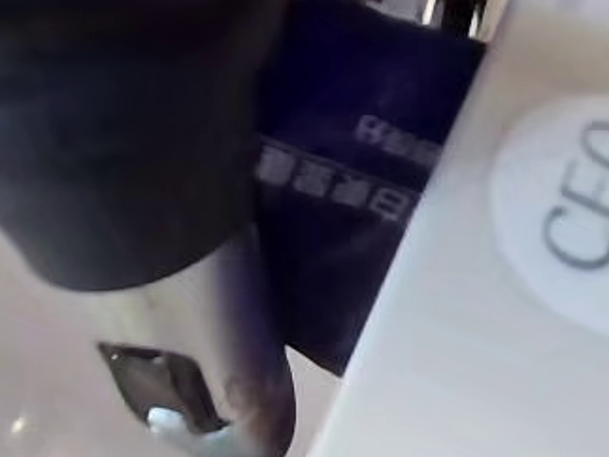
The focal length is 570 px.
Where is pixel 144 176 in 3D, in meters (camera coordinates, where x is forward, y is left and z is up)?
(0.059, 0.017, 0.006)

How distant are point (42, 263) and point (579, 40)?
0.077 metres

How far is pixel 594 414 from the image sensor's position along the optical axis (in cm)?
6.6

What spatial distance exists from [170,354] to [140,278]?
0.049 ft

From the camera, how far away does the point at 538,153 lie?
7.3cm

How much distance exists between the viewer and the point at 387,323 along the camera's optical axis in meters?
0.069

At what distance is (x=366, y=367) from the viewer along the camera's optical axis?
6.8 centimetres

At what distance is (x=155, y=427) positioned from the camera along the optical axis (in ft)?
0.291

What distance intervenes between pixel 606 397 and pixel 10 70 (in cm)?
7.0

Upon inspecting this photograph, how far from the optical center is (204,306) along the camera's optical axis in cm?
7.6

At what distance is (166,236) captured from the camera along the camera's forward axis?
66 mm

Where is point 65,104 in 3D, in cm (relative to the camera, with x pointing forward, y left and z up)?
(5.0, 2.2, 1.1)

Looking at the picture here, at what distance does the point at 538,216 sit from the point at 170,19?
0.049 metres

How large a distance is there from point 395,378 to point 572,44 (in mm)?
51

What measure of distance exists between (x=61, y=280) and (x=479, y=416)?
2.04 inches

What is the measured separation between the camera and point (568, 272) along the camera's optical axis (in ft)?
0.227

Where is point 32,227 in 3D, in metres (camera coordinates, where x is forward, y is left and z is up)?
(0.062, 0.030, 0.000)

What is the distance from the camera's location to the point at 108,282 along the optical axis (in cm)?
6.9
